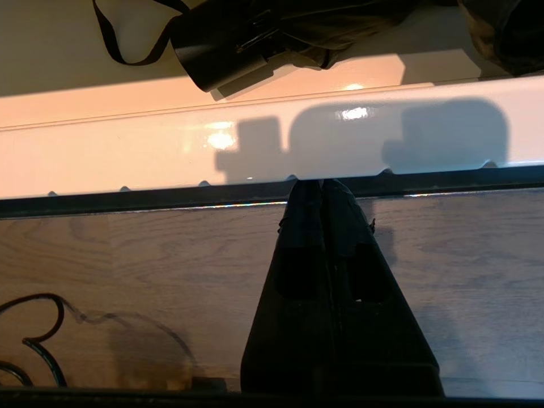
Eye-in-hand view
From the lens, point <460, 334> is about 49 centimeters away.
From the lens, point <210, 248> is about 55 centimeters away.
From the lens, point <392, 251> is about 50 centimeters away.
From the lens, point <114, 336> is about 60 centimeters away.
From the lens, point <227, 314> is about 56 centimeters away.
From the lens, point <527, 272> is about 47 centimeters away.
